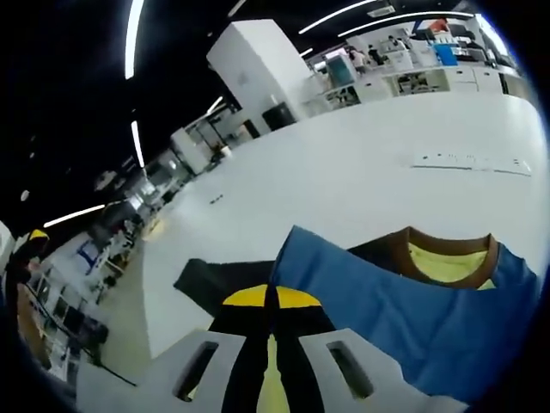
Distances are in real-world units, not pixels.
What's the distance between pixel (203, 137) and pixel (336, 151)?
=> 624.6 cm
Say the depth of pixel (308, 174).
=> 44.1 cm
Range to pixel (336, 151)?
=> 45.7 cm
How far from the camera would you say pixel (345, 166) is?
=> 37.5 cm
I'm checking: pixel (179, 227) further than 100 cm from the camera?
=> no
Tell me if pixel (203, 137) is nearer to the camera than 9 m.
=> yes
